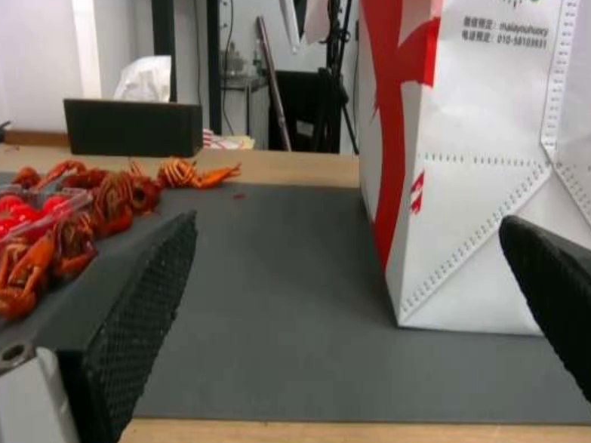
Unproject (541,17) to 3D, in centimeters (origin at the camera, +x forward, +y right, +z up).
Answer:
(21.4, 15.2, 9.4)

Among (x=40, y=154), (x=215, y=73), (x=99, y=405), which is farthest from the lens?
(x=215, y=73)

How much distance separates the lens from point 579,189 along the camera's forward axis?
0.767 ft

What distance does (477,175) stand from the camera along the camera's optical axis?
0.235m

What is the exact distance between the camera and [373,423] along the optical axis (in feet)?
0.642

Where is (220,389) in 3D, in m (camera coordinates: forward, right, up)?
(0.218, -0.043, -0.073)

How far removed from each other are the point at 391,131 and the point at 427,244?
0.237 feet

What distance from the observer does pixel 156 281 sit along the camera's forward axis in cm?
9.6

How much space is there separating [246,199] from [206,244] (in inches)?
5.40

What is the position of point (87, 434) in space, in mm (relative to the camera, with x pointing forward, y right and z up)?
(75, -41, -31)

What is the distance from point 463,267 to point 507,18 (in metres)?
0.123

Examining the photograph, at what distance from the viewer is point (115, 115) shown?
700mm

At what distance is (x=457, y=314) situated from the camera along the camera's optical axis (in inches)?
10.08

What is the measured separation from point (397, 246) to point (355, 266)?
0.284 ft

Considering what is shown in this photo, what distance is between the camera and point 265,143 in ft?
8.506

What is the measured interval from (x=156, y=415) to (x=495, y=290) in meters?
0.224

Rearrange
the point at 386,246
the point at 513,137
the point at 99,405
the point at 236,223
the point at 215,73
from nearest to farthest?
1. the point at 99,405
2. the point at 513,137
3. the point at 386,246
4. the point at 236,223
5. the point at 215,73

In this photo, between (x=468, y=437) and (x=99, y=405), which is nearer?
(x=99, y=405)

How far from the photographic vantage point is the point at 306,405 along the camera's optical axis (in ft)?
0.678

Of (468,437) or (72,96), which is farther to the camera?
(72,96)

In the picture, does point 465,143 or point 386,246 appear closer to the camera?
point 465,143

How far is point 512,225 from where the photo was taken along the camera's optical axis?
0.358ft

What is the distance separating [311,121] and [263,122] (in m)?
0.385
